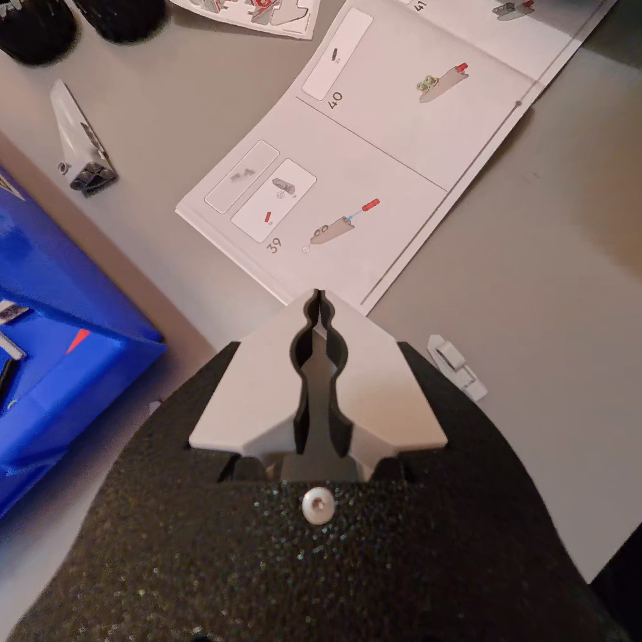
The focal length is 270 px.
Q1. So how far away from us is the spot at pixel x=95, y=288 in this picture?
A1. about 0.128m

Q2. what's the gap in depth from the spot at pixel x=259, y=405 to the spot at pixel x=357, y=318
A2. about 0.036m

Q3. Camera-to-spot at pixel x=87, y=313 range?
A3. about 0.098m

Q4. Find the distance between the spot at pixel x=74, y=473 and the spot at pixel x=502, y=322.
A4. about 0.246m

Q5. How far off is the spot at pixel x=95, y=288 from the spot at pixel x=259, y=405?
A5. about 0.112m

